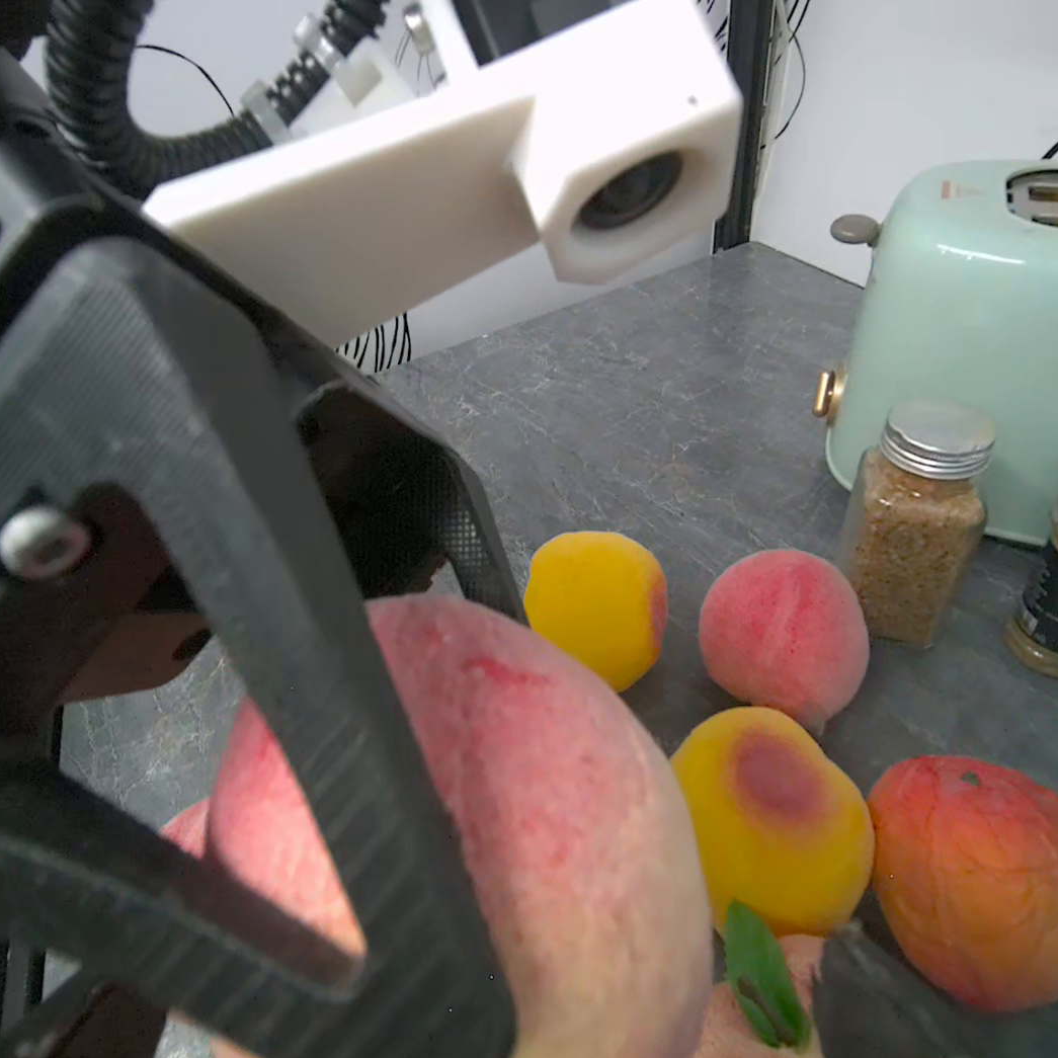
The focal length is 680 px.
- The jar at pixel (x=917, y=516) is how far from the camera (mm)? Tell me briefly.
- In camera coordinates, the jar at pixel (x=917, y=516) has a depth of 306mm.
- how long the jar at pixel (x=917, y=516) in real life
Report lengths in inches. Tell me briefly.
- In real life, the jar at pixel (x=917, y=516) is about 4.5in long.
